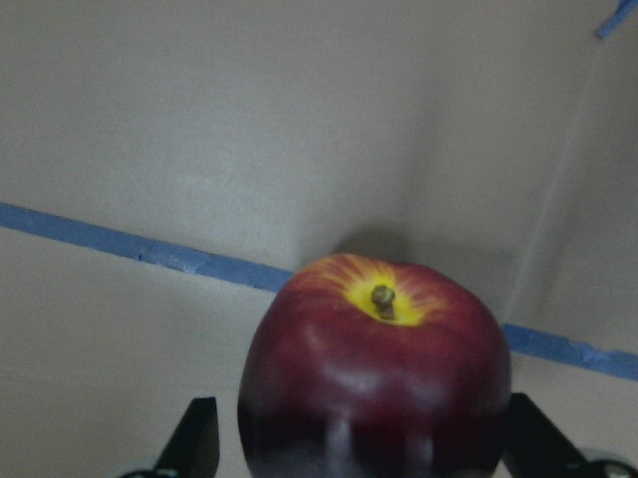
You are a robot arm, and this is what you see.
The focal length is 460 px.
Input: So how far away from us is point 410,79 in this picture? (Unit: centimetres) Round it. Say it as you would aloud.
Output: Fourteen centimetres.
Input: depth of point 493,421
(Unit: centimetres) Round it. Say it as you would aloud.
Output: Twelve centimetres.
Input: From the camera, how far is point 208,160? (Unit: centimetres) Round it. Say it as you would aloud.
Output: Sixteen centimetres.
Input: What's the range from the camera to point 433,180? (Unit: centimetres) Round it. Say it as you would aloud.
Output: Fifteen centimetres.
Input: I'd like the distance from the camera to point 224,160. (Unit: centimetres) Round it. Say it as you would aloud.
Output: Sixteen centimetres.
